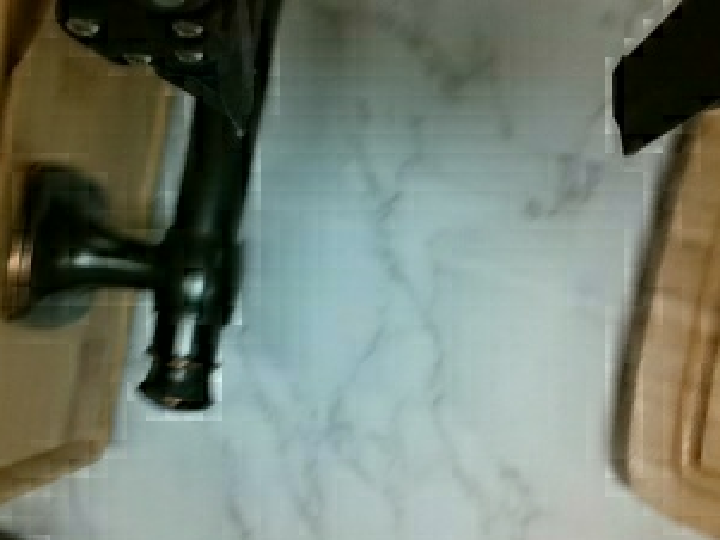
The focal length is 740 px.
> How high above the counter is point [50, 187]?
Approximately 101 millimetres.
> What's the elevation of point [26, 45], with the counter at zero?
Approximately 119 millimetres.
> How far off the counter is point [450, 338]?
Approximately 0 millimetres.
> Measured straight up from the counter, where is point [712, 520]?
Approximately 18 millimetres.
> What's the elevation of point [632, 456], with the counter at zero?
Approximately 17 millimetres.
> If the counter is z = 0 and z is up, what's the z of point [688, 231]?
Approximately 17 millimetres.
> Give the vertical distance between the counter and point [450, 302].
Approximately 0 millimetres.
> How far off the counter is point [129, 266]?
Approximately 90 millimetres.
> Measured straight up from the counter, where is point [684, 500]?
Approximately 18 millimetres.
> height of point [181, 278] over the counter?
Approximately 93 millimetres.
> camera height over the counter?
Approximately 306 millimetres.
